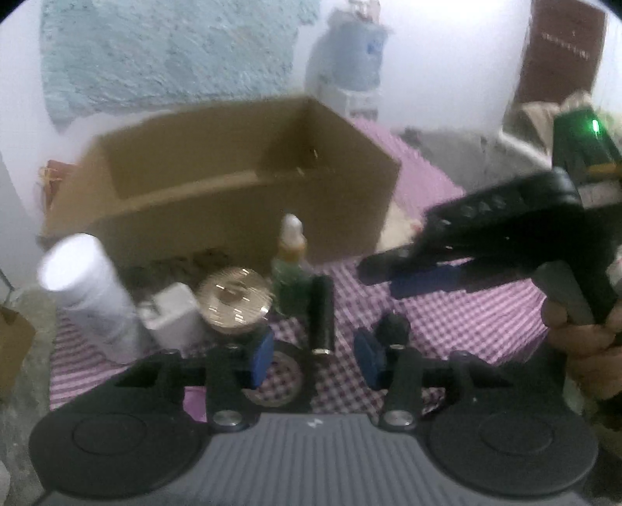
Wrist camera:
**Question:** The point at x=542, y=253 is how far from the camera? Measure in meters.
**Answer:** Somewhere near 0.126 m.

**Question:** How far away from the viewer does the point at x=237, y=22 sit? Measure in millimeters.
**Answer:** Estimated at 977 mm.

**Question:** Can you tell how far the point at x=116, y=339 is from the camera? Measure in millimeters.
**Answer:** Roughly 184 mm from the viewpoint.

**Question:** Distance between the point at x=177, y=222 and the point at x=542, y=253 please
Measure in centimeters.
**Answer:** Roughly 24.7 cm in a straight line.

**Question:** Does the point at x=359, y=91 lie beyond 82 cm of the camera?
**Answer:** yes

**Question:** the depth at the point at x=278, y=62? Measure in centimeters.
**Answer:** I'd estimate 122.9 cm.

